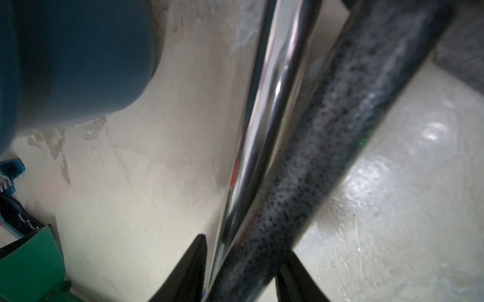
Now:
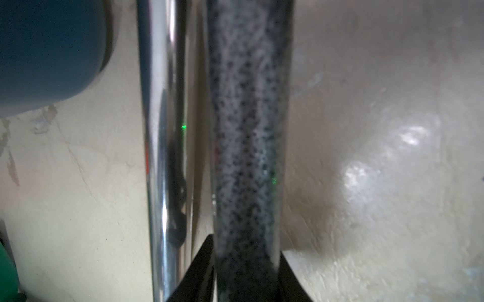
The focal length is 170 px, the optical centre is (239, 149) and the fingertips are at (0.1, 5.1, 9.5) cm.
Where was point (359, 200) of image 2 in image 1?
[381, 190]
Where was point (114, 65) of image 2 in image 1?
[157, 79]
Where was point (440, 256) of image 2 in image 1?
[461, 241]
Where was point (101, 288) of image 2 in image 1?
[139, 276]
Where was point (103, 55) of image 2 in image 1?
[151, 71]
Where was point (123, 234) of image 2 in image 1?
[161, 226]
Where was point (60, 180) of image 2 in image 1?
[106, 179]
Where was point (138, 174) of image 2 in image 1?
[176, 171]
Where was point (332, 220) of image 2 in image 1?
[355, 209]
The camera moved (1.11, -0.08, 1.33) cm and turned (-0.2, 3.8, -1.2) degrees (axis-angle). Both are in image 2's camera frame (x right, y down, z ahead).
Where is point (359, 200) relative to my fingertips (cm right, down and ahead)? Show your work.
Match in image 1: (381, 190)
Lens distortion: small, but non-square pixels can throw off triangulation
Depth by eye: about 7.9 cm
Right of the camera: about 5.6 cm
Down from the camera: about 2.2 cm
From the fingertips = (right, down, depth) - fingertips = (5.6, 2.2, 7.9) - (0.1, 5.1, 9.5) = (5.5, -2.9, -1.6) cm
Between the fingers? no
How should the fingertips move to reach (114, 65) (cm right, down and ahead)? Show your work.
Match in image 1: (157, 79)
Lens distortion: small
With the camera's turn undone = (157, 79) rotated by (0.2, -3.8, 1.2) degrees = (144, 74)
Parallax in x = 144 - 114 = 30 px
Pixels from centre = 144 - 239 = -95 px
Depth = (focal length * move right - pixels from centre * move ahead) / parallax = (170 * 1.11 - (-95) * 1.33) / 30 = (188.7 - (-126.35)) / 30 = 315.05 / 30 = 10.5 cm
Right of the camera: about -7.7 cm
Down from the camera: about -4.8 cm
From the fingertips = (right, down, depth) - fingertips = (-7.7, -4.8, 10.5) - (0.1, 5.1, 9.5) = (-7.8, -9.9, 1.0) cm
Between the fingers? no
